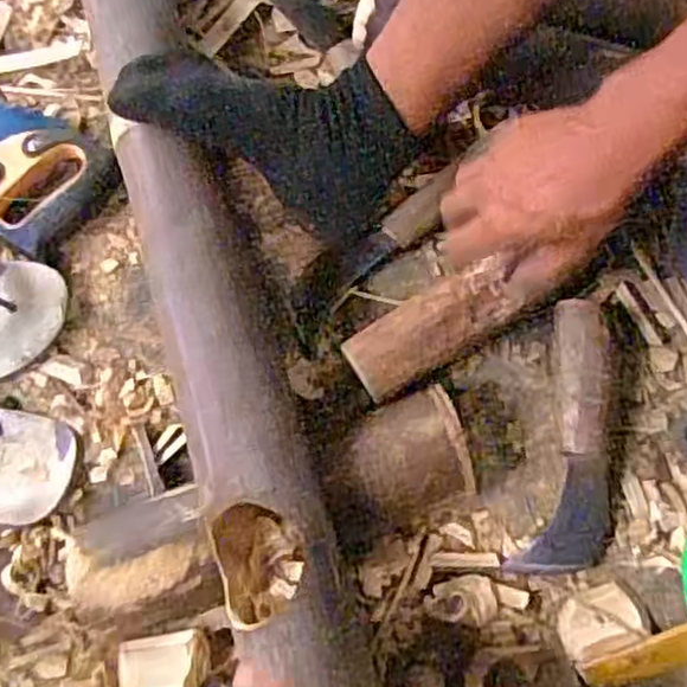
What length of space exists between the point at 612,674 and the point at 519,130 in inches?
13.81

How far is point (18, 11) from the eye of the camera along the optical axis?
73.4 centimetres

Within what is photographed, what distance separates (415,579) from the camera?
590mm

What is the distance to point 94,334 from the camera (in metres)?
0.658

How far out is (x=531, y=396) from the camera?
0.626 m

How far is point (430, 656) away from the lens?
571 millimetres

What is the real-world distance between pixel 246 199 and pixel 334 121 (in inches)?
3.58

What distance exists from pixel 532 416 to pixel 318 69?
0.353 metres

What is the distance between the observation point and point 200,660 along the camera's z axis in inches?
22.64

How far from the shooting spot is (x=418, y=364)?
0.593 metres

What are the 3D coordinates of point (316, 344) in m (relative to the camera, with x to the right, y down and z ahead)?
(-0.020, -0.003, 0.641)

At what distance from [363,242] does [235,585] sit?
0.882 ft

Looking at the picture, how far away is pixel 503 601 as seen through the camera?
1.917 ft

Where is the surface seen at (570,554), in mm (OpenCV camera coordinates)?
(161, 145, 592)

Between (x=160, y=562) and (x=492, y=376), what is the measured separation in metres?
0.271

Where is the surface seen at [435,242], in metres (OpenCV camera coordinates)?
(0.076, -0.086, 0.659)

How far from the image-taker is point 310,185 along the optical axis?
2.078 feet
